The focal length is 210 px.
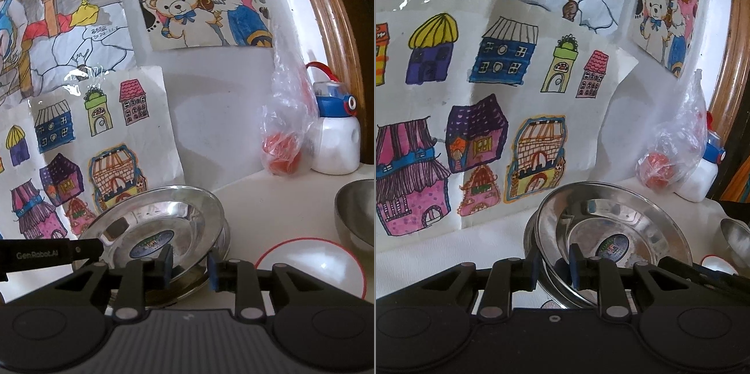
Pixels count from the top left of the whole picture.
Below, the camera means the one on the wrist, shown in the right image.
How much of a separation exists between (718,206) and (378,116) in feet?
2.056

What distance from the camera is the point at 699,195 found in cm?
41.0

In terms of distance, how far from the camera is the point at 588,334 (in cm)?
4.9

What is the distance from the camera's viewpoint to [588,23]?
18.1cm

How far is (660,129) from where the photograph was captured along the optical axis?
384 millimetres

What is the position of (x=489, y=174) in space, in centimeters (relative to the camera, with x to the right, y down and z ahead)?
(-7.4, -1.3, 20.8)

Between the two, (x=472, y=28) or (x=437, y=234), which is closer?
(x=472, y=28)

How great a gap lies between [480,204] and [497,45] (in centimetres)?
15.8

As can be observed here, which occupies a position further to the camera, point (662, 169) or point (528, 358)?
point (662, 169)

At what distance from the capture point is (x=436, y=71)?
0.121 metres

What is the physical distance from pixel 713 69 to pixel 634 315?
605 mm

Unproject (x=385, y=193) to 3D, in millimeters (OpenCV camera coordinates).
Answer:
(-150, 3, 138)

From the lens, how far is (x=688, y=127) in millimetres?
345

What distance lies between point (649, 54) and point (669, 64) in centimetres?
9.6

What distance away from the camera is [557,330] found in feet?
0.169

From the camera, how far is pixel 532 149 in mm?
233

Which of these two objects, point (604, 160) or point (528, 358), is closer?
point (528, 358)

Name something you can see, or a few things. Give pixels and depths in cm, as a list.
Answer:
- shiny steel plate (613,227): 22.3 cm
